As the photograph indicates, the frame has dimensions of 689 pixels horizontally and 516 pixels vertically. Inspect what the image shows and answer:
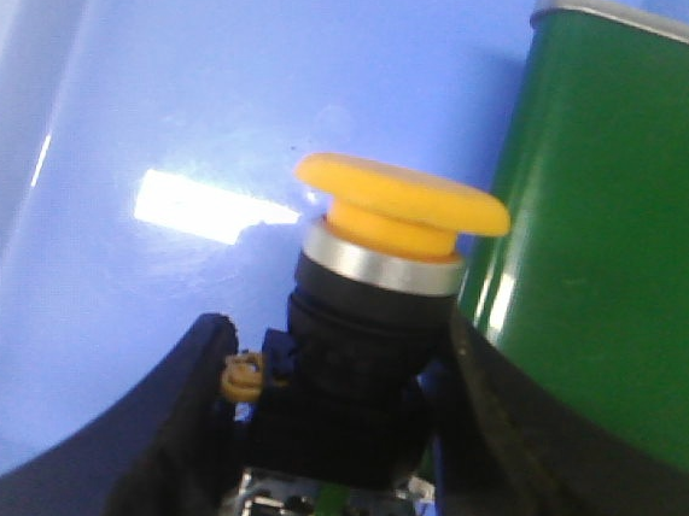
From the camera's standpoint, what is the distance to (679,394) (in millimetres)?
183

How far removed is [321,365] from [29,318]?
0.565 feet

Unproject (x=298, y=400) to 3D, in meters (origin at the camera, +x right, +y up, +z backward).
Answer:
(-0.008, -0.025, -0.106)

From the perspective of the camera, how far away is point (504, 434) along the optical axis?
84 millimetres

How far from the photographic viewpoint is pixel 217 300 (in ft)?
0.773

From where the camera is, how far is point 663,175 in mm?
182

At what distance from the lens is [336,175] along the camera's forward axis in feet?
0.347

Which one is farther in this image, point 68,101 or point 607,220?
point 68,101

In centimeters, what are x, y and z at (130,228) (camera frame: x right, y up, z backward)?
(-8.5, 1.2, -23.3)

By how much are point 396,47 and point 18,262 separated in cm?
17.3

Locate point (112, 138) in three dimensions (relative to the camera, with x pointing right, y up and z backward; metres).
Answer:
(-0.092, 0.048, -0.233)

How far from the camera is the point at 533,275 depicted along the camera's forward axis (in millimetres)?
181

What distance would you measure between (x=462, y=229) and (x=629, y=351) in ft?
0.345

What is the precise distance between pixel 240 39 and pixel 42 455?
198 mm

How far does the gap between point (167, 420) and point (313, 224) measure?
1.80 inches

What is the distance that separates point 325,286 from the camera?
0.349 feet

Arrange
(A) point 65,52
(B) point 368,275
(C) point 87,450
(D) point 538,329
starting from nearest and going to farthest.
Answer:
(C) point 87,450 < (B) point 368,275 < (D) point 538,329 < (A) point 65,52

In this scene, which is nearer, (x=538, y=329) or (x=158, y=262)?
(x=538, y=329)

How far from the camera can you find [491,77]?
0.795ft

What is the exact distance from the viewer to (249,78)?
23.6cm

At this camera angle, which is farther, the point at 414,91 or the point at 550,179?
the point at 414,91

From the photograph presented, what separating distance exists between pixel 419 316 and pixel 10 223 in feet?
0.618

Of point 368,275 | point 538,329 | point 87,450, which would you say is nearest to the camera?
point 87,450
